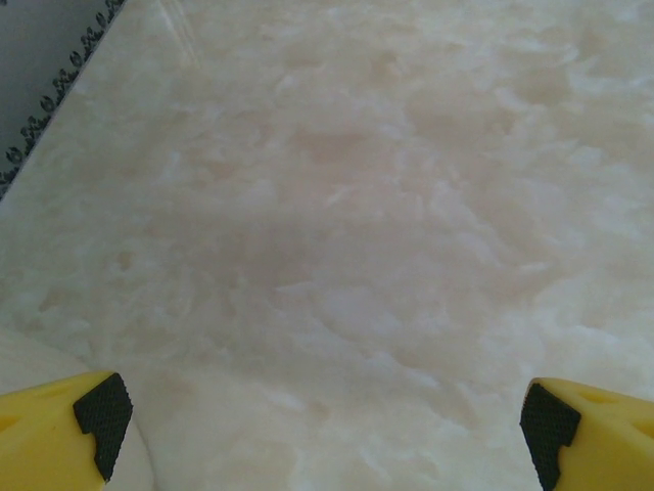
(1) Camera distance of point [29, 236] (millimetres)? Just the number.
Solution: 259
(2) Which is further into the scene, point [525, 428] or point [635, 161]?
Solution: point [635, 161]
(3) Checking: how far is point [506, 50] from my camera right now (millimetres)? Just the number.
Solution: 288
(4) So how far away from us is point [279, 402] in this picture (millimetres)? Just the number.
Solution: 199
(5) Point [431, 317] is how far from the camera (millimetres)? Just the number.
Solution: 210
